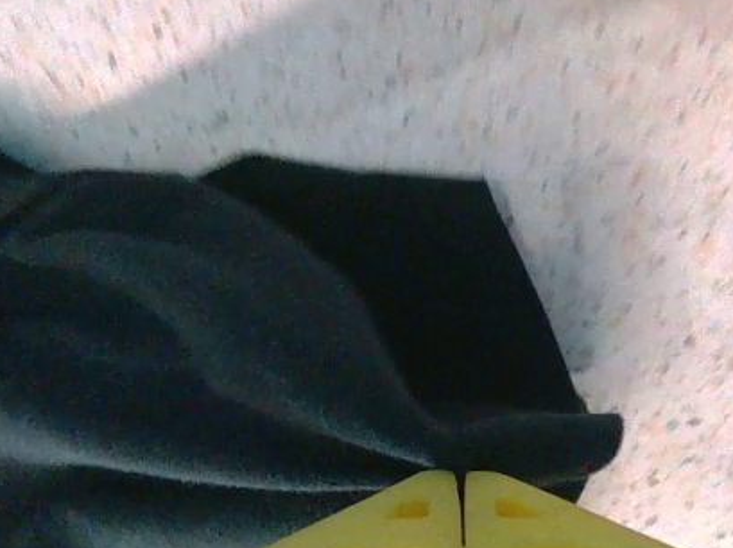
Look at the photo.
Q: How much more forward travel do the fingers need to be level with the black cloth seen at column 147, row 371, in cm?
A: 9.5
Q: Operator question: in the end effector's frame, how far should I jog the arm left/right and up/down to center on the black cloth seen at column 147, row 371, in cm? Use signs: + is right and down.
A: -8.9, 4.8
